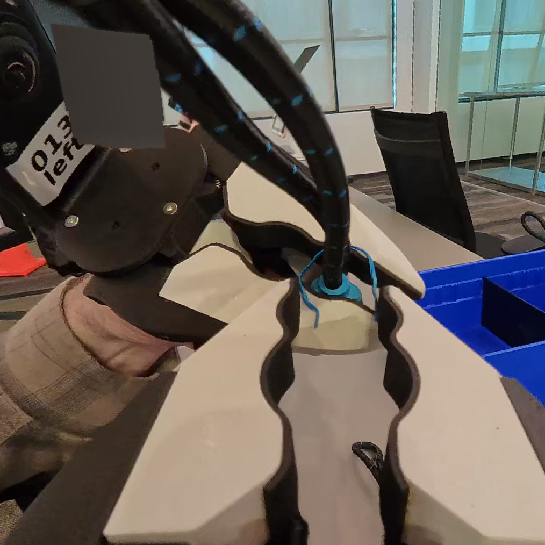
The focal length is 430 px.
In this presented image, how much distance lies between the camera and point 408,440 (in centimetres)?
7.2

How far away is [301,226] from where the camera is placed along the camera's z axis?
168mm

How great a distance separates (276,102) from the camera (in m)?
0.08

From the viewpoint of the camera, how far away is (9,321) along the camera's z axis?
8.972 ft

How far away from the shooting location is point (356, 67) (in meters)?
5.18

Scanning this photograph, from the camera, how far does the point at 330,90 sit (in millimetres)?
5213

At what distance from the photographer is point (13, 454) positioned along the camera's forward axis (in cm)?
32.6

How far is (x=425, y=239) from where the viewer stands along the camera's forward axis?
1.15 m

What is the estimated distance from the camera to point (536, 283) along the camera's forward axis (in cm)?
58.6
